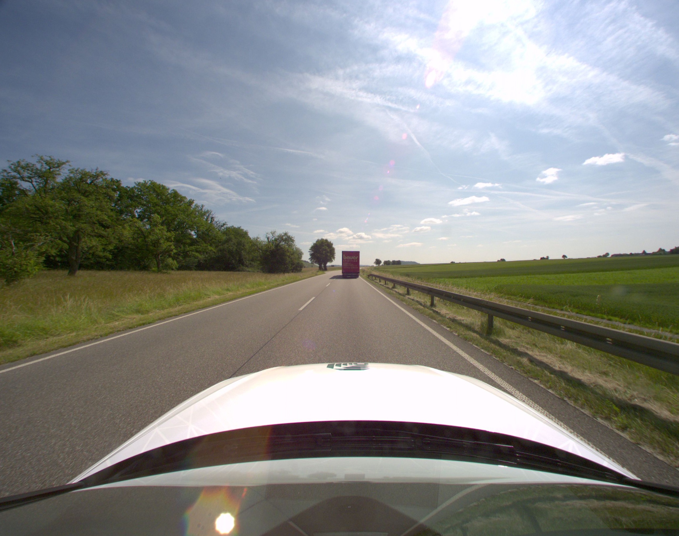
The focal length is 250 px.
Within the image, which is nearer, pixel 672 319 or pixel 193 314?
pixel 193 314

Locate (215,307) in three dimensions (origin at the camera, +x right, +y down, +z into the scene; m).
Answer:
(-5.24, 1.67, 10.36)

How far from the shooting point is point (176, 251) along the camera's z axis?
3726 cm

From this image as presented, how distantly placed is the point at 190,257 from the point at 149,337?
7995cm

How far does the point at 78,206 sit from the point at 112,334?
2429cm

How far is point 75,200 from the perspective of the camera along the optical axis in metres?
21.8

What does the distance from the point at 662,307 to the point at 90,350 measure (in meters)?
23.3

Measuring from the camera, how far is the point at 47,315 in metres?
7.06

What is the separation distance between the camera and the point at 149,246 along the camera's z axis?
3437 centimetres

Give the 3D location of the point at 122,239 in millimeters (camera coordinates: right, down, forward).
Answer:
(-20931, -2569, 24007)

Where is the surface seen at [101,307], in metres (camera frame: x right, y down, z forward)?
(-9.58, 1.62, 10.04)

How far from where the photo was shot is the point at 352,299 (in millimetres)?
12455

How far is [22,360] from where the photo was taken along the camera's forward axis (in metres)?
4.63

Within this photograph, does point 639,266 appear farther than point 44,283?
Yes

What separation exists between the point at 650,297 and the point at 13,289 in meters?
36.6

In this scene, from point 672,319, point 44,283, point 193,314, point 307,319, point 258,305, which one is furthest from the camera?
point 44,283

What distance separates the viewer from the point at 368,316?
7.93 metres

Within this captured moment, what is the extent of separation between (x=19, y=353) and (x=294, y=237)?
43467mm

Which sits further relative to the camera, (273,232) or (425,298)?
(273,232)

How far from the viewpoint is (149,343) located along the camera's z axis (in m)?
5.50

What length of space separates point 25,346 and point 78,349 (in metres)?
1.64

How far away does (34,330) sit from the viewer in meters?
6.56

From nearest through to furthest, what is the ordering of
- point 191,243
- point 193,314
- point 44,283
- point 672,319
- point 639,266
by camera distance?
point 193,314 < point 672,319 < point 44,283 < point 639,266 < point 191,243
